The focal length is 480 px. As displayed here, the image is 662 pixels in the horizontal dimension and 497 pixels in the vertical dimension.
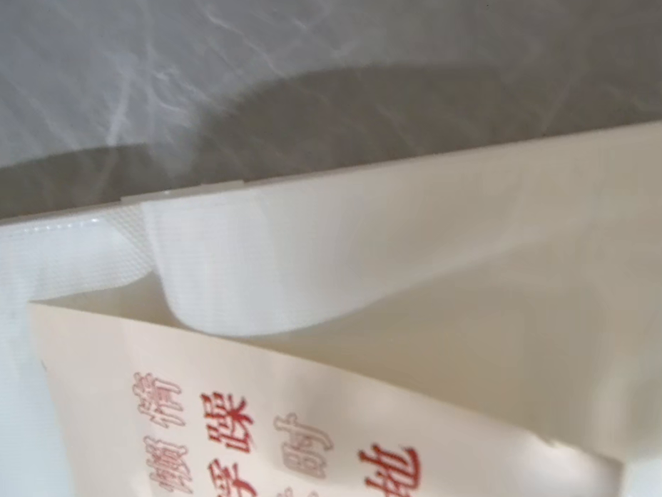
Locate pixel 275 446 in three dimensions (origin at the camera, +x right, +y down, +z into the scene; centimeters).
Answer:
(-1.2, 4.2, 11.0)

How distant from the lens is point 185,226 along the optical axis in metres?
0.121

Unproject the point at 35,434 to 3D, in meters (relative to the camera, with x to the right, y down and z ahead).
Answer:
(-0.081, 0.050, 0.153)

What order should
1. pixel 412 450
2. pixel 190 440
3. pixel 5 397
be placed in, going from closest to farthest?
pixel 412 450 < pixel 190 440 < pixel 5 397

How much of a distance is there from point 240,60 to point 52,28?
0.165 feet

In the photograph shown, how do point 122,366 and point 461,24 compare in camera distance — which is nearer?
point 461,24

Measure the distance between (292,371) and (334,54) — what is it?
68mm

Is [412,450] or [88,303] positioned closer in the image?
[412,450]

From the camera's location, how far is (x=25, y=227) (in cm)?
14.2

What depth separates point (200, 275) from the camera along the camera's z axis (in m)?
0.123

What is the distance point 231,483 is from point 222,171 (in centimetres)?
7.1

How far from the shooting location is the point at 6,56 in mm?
146

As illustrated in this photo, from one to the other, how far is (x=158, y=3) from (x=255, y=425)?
9.6 centimetres

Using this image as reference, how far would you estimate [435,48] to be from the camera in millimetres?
107

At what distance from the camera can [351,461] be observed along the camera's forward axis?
0.101 m

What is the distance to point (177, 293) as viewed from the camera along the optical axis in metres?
0.125

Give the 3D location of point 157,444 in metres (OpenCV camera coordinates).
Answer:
(-0.042, 0.047, 0.130)

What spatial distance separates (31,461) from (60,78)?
100 mm

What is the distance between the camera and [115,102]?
13.8 cm

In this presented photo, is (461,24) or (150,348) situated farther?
(150,348)

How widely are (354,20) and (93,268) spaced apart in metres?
0.087

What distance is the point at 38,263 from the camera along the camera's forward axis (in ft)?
0.467

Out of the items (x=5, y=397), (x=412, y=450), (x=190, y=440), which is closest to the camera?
(x=412, y=450)
